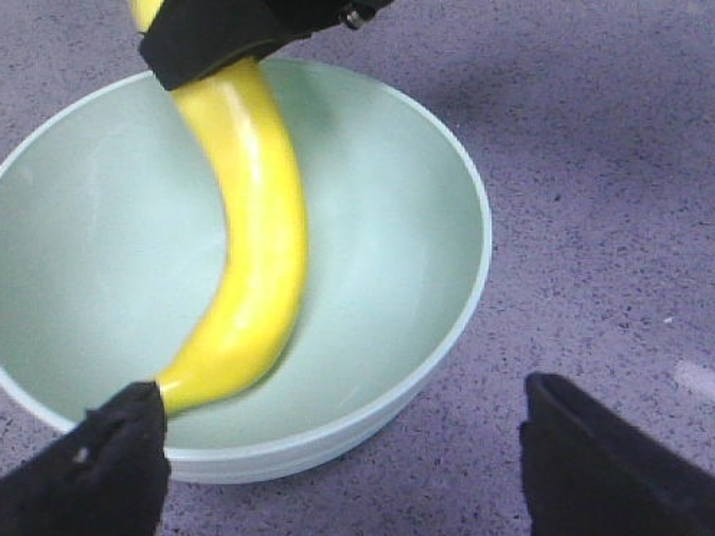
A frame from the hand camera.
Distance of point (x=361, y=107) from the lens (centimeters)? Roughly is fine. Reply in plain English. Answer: Approximately 33 cm.
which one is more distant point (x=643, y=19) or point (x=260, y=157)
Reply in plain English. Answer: Point (x=643, y=19).
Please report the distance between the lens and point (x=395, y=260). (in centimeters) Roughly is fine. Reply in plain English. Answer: About 33 cm from the camera.
